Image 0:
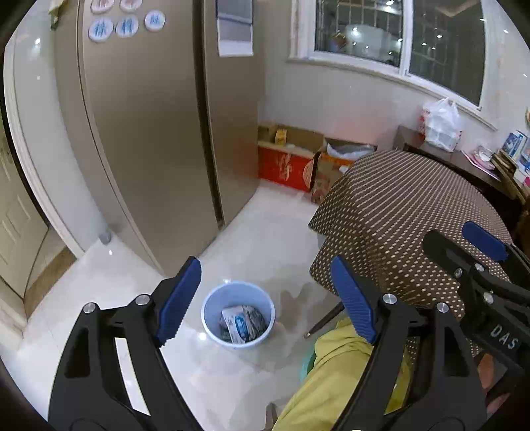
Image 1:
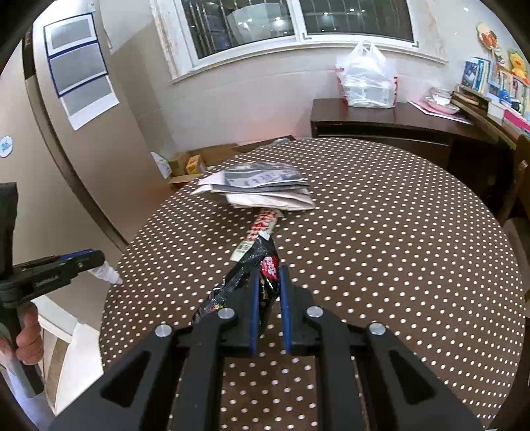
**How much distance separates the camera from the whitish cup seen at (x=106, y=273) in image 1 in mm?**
177 millimeters

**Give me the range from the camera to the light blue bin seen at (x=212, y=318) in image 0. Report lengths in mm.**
662 millimeters

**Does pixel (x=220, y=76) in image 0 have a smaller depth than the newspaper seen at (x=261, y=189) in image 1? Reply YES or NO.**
NO

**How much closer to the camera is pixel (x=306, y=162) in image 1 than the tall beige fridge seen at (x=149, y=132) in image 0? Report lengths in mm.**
230 millimeters

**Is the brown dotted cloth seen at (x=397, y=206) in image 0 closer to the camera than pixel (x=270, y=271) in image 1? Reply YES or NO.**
NO

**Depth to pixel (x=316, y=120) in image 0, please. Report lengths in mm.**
1343 millimeters

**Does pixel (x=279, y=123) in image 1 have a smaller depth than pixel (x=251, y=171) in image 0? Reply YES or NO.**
YES

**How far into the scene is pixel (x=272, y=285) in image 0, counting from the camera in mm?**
940 millimeters

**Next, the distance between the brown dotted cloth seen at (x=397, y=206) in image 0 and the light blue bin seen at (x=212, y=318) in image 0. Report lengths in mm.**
701 millimeters

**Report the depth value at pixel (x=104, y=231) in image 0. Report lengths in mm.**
1098 millimeters

